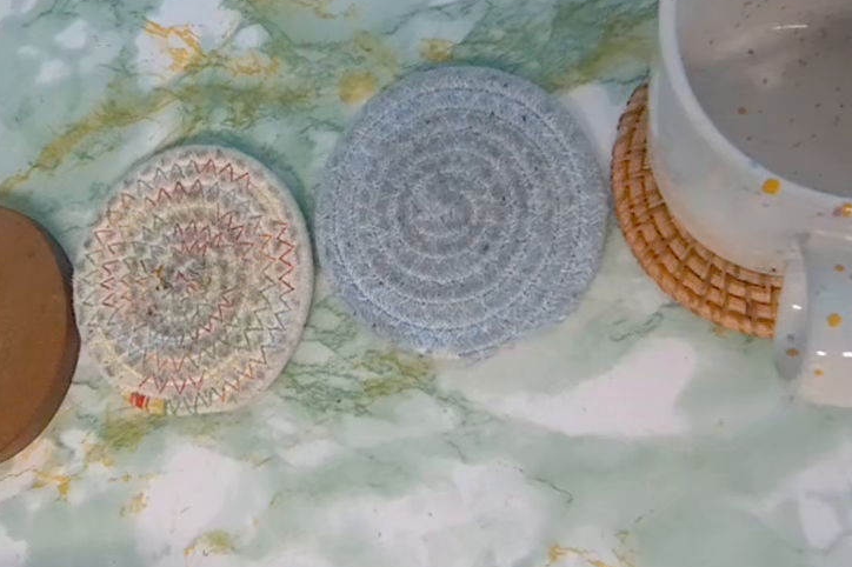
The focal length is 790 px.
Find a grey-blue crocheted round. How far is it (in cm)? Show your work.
Location: (461, 197)
Edge pixels: (431, 353), (492, 70)
Apparent size = sqrt((492 - 431)^2 + (353 - 70)^2) = 289 px
Physical size: about 10.2 cm
Depth = focal length * physical size / apparent size = 790 * 10.2 / 289 = 27.9 cm
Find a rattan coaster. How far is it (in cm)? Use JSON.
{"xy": [737, 295], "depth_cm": 26.0}
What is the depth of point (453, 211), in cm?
29.3
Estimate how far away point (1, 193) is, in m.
0.364
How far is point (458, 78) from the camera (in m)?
0.301
